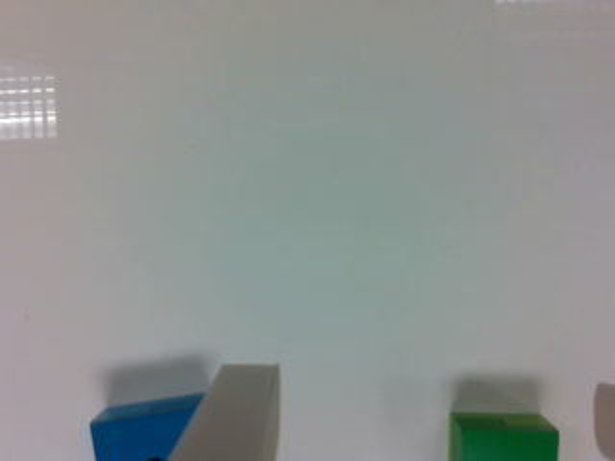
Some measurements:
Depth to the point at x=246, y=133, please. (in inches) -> 14.9 inches
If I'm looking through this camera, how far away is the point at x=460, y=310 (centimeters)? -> 38.5 centimeters
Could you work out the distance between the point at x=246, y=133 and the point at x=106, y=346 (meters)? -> 0.166 meters
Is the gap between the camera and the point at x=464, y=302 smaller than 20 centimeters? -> No
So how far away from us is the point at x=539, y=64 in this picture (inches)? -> 14.9 inches
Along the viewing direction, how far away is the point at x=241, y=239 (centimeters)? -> 38.2 centimeters
